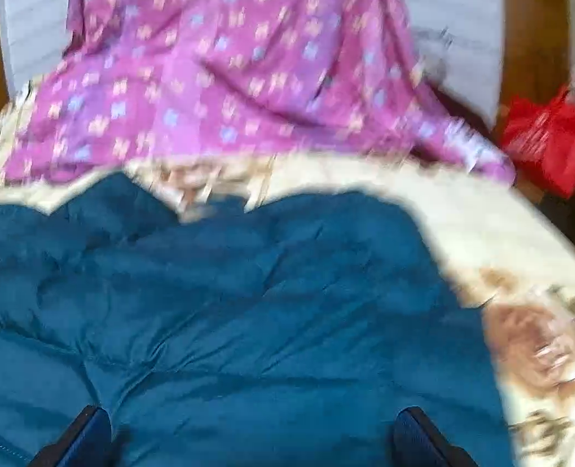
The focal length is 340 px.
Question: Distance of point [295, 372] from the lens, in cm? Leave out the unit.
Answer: 12.8

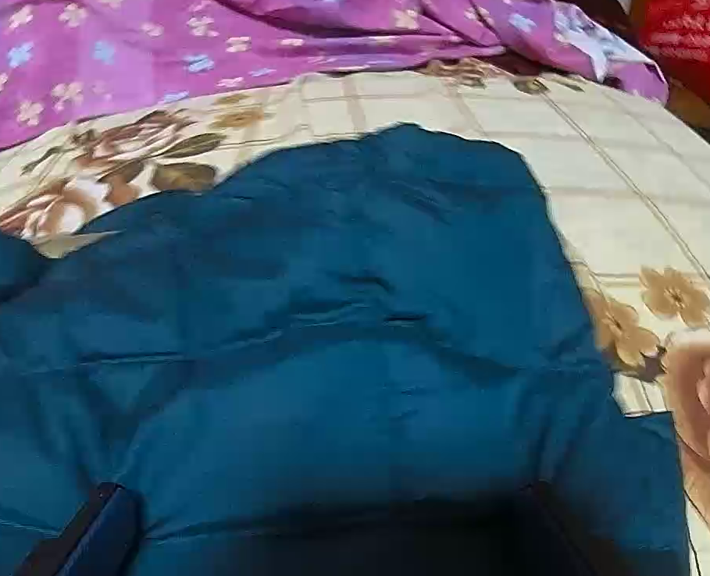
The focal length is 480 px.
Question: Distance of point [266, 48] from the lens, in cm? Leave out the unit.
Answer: 68.2

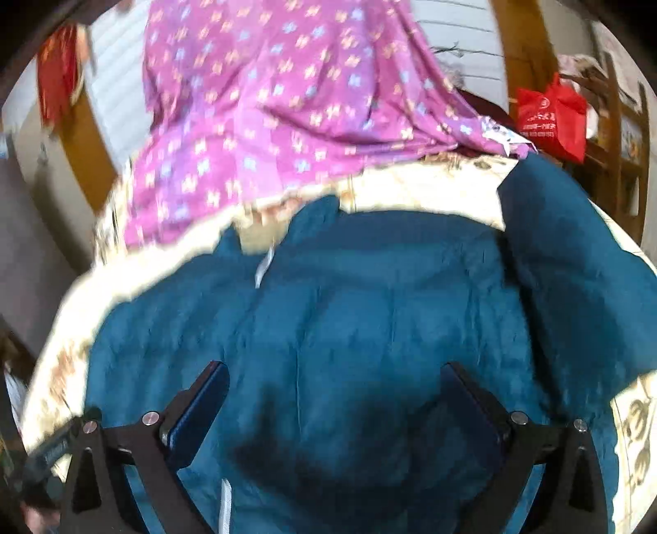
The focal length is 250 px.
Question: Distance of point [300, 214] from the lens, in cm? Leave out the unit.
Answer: 32.5

